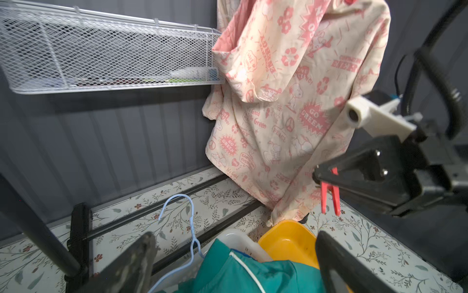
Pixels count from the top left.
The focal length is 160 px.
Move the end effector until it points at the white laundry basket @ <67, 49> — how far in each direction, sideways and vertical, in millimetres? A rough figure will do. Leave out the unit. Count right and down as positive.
(-271, -99)
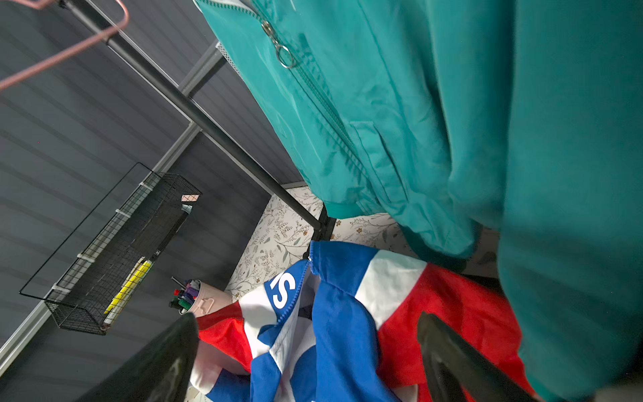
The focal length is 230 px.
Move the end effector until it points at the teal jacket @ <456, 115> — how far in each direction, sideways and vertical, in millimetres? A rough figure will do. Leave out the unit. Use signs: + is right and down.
(+64, -74)
